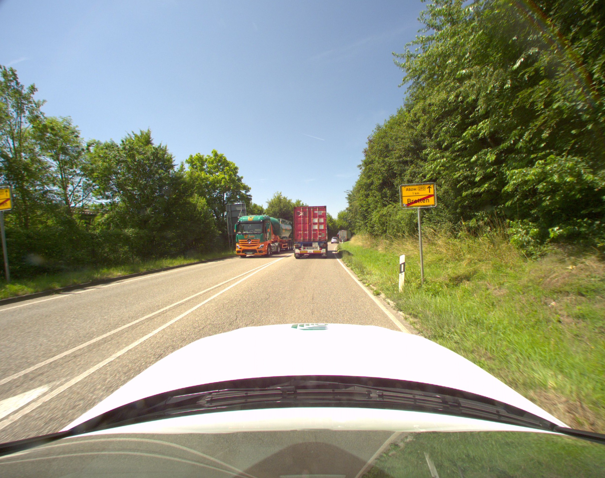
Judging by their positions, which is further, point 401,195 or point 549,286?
point 401,195

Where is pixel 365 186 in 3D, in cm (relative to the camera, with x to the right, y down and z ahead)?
(513, -442, 1980)

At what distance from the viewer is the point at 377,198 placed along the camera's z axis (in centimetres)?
1802

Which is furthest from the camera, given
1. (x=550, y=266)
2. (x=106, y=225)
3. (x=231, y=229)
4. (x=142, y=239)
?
(x=231, y=229)

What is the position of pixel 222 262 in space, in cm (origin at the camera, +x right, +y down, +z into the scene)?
(-566, 165, 1520)

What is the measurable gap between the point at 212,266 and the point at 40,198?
7.79 meters

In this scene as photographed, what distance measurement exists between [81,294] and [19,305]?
46.1 inches

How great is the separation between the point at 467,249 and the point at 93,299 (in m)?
11.6

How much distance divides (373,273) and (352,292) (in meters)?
2.62

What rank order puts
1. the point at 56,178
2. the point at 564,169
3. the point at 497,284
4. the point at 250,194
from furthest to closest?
the point at 250,194, the point at 56,178, the point at 497,284, the point at 564,169

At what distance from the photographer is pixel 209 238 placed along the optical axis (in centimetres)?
2423

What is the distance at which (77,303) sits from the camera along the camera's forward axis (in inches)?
225

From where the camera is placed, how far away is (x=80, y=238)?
1121 centimetres

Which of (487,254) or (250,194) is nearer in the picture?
(487,254)

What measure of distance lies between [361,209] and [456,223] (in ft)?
45.2

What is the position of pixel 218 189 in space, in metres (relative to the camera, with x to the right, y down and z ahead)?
(-11.18, -5.96, 28.67)

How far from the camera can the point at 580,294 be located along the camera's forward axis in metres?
4.07

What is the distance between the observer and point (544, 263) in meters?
4.94

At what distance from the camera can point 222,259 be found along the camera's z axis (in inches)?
686

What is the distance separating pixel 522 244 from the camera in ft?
19.5

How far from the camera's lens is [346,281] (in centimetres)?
773

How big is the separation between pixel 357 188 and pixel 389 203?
10.1m

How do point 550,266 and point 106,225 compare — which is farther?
point 106,225
